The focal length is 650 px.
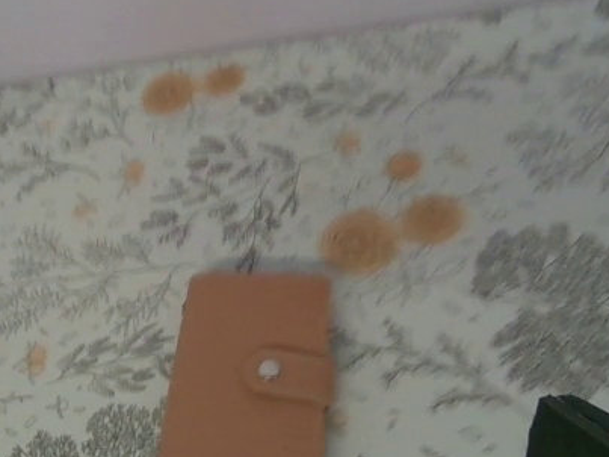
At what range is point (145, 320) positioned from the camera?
356 millimetres

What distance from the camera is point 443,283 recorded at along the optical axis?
0.336 meters

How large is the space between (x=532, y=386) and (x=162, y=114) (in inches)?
10.92

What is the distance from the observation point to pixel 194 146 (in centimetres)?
41.2

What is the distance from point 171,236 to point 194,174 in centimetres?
4.5

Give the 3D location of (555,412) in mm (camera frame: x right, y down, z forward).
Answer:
(35, 26, 97)

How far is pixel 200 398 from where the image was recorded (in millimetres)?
307

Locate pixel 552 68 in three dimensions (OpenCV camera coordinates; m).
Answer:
(0.141, -0.092, 0.391)

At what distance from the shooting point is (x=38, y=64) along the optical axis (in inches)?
18.43

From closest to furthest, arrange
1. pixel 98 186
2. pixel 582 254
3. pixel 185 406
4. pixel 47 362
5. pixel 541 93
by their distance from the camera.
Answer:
pixel 185 406
pixel 582 254
pixel 47 362
pixel 541 93
pixel 98 186

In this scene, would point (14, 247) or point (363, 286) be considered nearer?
point (363, 286)

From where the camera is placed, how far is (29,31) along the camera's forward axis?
44.0cm

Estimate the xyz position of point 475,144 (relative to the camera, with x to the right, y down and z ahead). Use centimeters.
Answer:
(9.3, -4.7, 37.4)

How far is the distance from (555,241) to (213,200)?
18.6 centimetres

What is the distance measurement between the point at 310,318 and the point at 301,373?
28mm

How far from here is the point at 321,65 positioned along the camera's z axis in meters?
0.426

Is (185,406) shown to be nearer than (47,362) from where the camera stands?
Yes

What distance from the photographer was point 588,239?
335 mm

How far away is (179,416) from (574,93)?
0.905ft

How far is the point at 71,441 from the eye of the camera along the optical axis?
327 millimetres

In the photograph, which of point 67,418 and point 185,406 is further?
point 67,418

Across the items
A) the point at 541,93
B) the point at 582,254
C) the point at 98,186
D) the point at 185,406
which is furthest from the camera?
the point at 98,186
